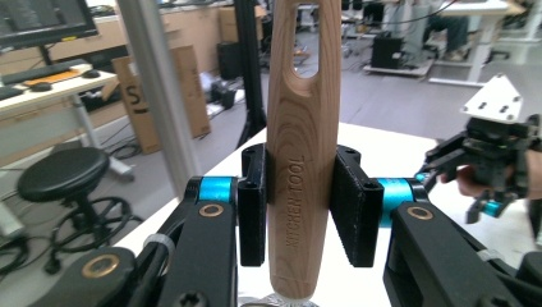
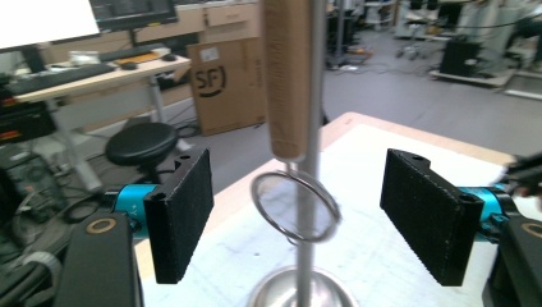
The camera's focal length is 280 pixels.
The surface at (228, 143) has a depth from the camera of 2.0 meters.
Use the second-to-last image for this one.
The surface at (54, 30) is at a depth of 1.5 meters.
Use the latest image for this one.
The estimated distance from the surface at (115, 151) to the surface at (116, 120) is 1.5 meters.
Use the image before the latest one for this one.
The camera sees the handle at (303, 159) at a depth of 0.1 meters.
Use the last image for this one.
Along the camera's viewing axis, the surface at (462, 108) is 2.4 meters out.
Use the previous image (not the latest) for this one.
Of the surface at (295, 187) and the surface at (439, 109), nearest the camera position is the surface at (295, 187).
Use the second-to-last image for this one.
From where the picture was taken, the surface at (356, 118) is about 2.3 meters away.
